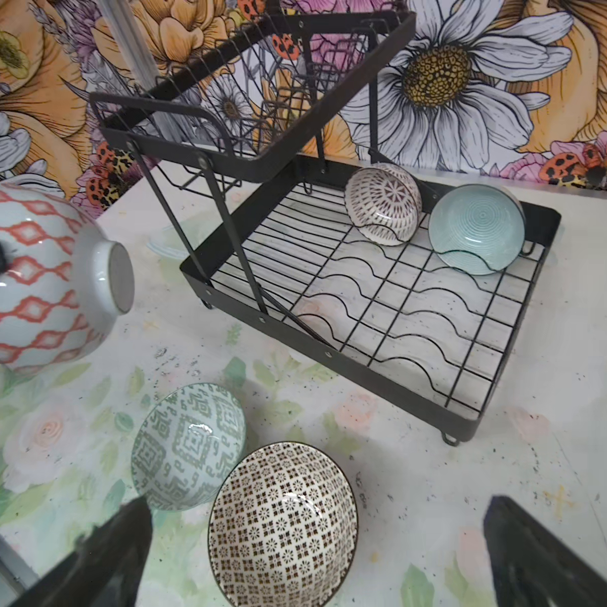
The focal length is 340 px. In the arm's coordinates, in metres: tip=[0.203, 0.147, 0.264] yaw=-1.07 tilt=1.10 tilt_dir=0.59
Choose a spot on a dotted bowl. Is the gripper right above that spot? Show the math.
Dotted bowl: at (282, 522)
Where the gripper would land: (367, 561)
Offset right in the image ~ -0.074 m
Offset up in the image ~ 0.028 m
Image right, in the arm's axes = (cos(yaw), sin(yaw)) = (cos(-1.07), sin(-1.07)) = (0.480, -0.877)
Image up, in the arm's axes = (-sin(yaw), cos(yaw)) = (0.877, 0.480)
Move = offset right * image right + offset up * image up = -0.074 * (0.480, -0.877) + 0.028 * (0.877, 0.480) = (-0.011, 0.078) m
Goal = tip + move = (0.203, 0.147) + (-0.011, 0.078) = (0.192, 0.225) m
Length of the move = sqrt((-0.011)**2 + 0.078**2) = 0.079 m
Lined up (within 0.02 m)? 0.079 >= 0.02, so no
